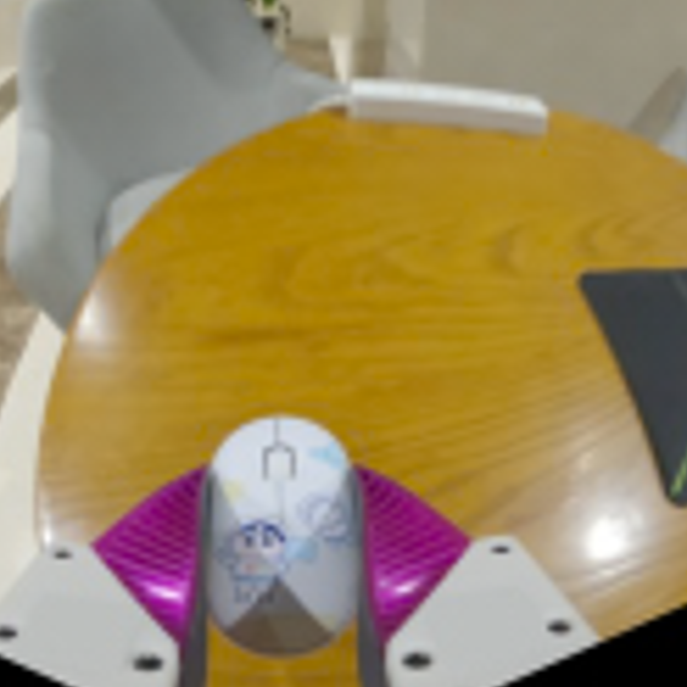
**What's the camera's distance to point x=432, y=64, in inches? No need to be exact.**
about 34 inches

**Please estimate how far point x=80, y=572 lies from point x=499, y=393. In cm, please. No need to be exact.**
about 25 centimetres

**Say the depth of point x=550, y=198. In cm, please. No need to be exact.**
about 42 centimetres

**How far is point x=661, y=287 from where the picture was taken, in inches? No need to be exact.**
about 14 inches

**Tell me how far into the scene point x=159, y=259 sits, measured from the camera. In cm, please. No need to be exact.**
about 34 centimetres

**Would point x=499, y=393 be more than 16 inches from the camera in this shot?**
nope

